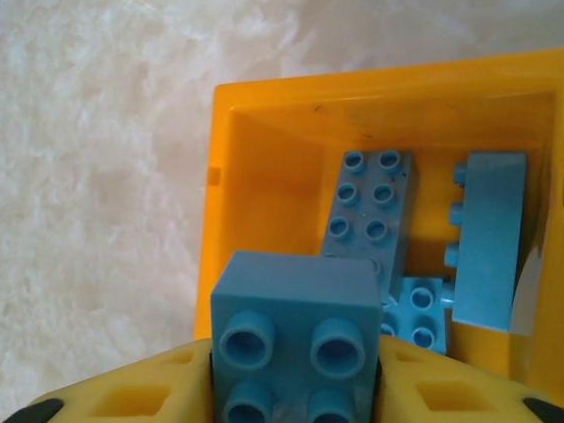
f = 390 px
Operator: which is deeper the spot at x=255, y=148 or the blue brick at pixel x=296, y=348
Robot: spot at x=255, y=148
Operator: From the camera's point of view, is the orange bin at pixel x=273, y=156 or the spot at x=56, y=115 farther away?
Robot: spot at x=56, y=115
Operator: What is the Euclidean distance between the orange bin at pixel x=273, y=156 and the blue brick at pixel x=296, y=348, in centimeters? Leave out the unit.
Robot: 10.5
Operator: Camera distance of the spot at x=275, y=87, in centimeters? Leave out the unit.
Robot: 13.5
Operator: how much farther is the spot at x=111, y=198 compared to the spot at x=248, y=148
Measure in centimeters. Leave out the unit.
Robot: 15.5
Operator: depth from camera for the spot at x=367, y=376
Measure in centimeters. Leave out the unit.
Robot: 7.3
